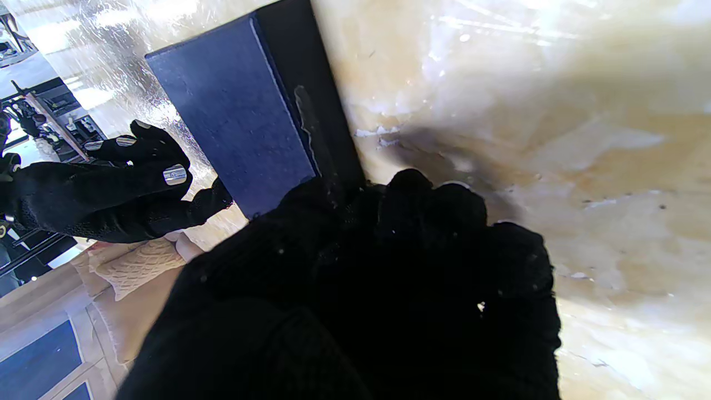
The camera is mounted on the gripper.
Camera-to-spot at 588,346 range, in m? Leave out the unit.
0.127
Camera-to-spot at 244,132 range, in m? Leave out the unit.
0.139
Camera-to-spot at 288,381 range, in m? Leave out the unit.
0.050
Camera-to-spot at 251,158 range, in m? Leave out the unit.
0.148
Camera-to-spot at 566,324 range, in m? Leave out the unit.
0.127
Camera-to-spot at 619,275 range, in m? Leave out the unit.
0.099
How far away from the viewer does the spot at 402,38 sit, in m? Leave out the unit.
0.098
